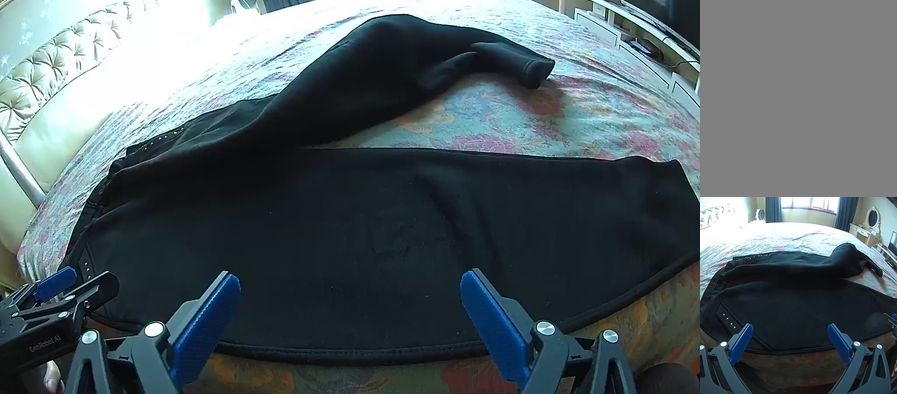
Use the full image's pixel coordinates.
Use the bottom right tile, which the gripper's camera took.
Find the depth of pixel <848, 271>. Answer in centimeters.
26.5 centimeters
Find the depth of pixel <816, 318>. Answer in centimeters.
18.2 centimeters
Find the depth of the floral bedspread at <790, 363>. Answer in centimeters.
12.5 centimeters
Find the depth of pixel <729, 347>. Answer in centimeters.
5.4 centimeters
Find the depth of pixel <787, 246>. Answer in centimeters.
40.9 centimeters
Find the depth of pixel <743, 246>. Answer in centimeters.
41.6 centimeters
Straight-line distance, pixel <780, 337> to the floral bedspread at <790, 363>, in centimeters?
5.2 centimeters
